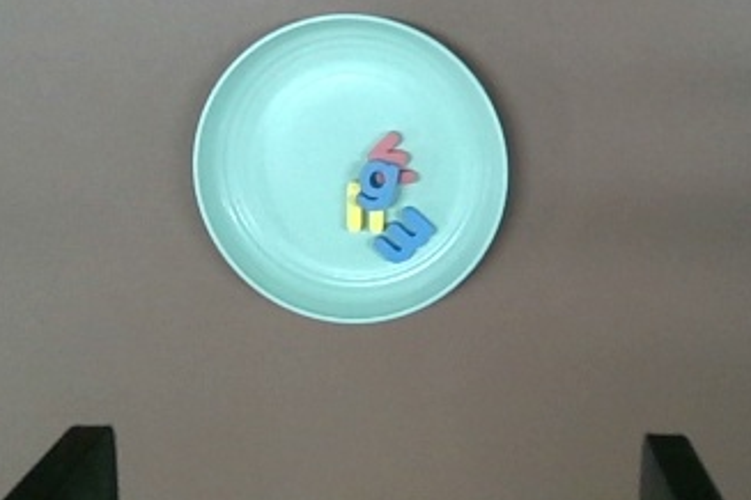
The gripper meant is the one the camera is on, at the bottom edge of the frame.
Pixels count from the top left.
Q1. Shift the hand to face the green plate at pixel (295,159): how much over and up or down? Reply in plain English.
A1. Roughly 8.3 cm to the left and 1.4 cm up.

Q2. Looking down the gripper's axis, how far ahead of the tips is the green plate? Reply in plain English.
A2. Around 42.3 cm to go.

